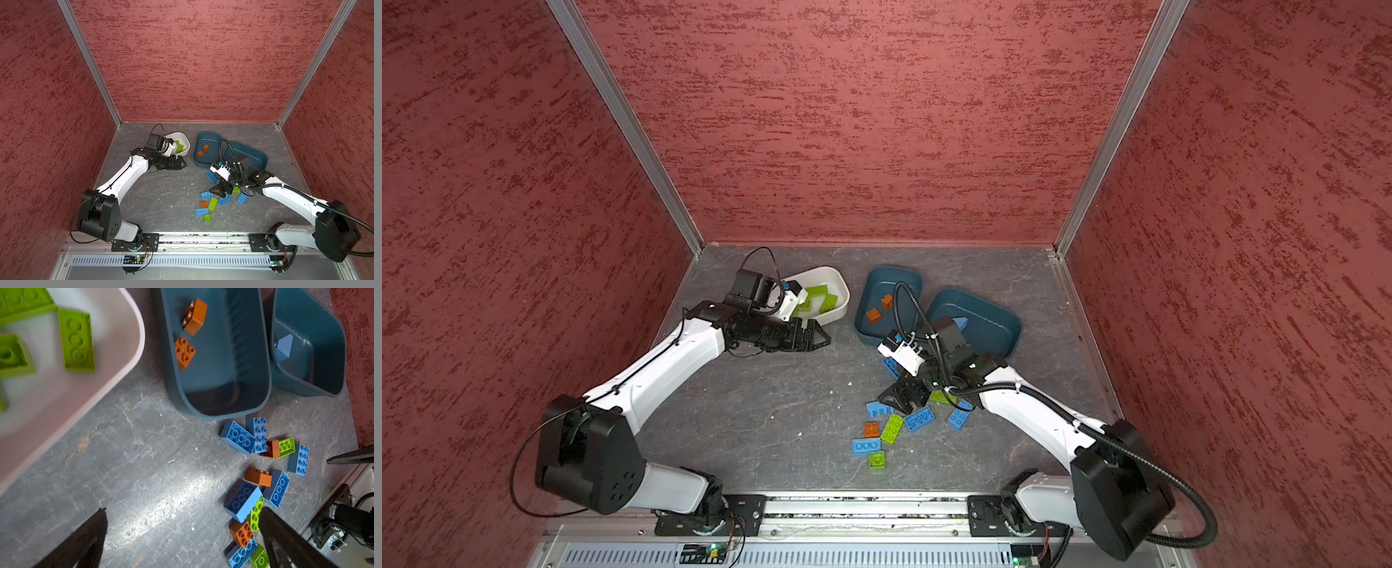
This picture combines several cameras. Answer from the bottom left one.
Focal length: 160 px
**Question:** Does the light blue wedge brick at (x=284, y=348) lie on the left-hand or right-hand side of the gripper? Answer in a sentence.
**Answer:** To bring the tool in line with the light blue wedge brick at (x=284, y=348), nudge it right.

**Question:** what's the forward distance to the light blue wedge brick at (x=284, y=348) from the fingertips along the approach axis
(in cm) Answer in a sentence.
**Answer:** Depth-wise, along the approach, the light blue wedge brick at (x=284, y=348) lies in front of the fingers by 28.0 centimeters.

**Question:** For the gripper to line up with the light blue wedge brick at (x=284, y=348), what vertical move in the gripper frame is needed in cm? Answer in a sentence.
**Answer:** In gripper coordinates, the vertical delta from the gripper's pointing axis to the light blue wedge brick at (x=284, y=348) is 7.9 centimeters up.

